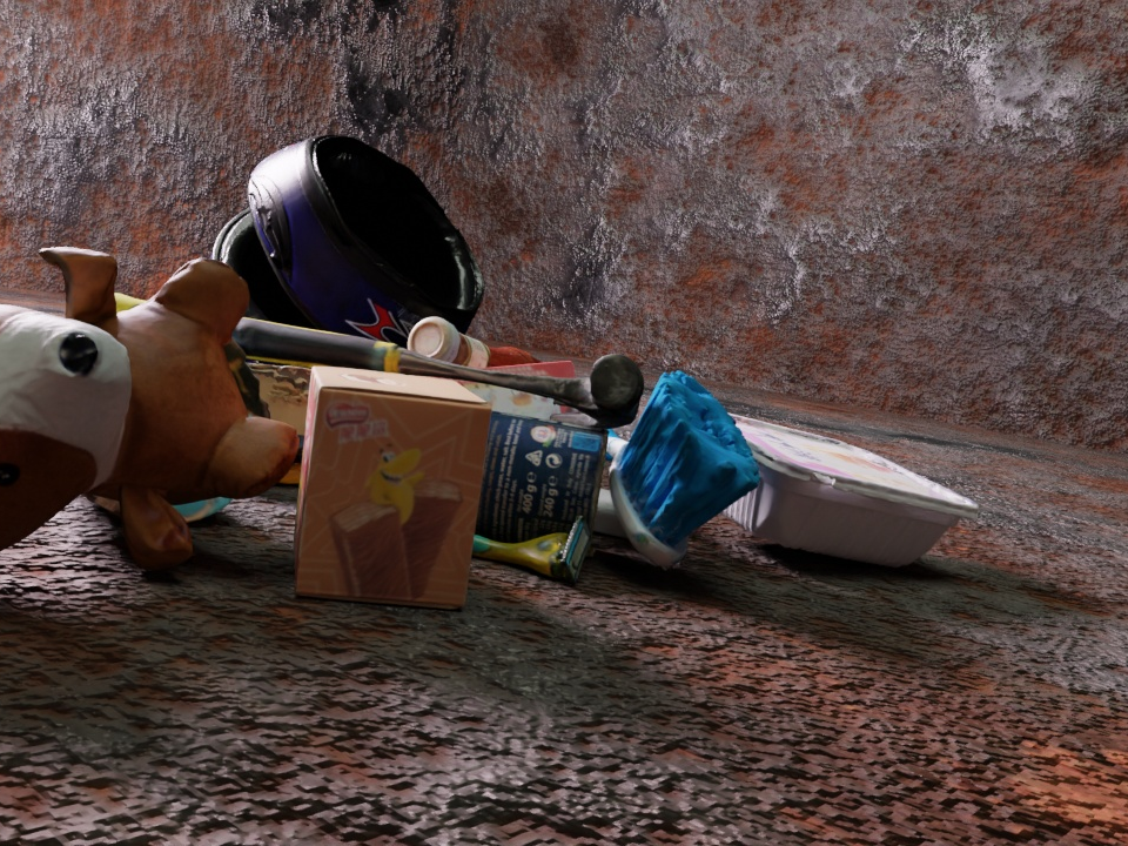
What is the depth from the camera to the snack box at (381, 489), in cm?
51.1
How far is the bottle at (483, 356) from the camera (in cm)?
78.5
